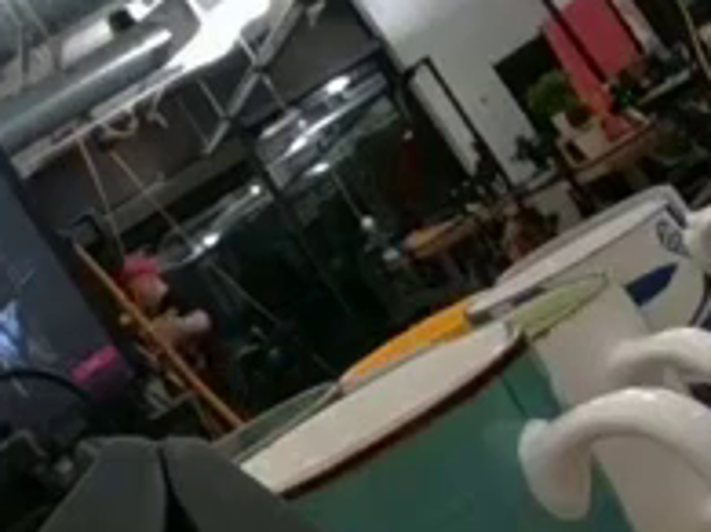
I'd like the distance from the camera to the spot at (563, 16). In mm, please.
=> 5193 millimetres.
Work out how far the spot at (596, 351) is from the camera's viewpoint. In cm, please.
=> 37.5 centimetres.
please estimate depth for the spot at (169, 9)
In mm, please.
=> 5132 millimetres.
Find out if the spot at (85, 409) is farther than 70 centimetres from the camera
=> Yes.
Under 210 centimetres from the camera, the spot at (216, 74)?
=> No.
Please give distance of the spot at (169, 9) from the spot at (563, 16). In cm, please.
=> 162.0 centimetres.
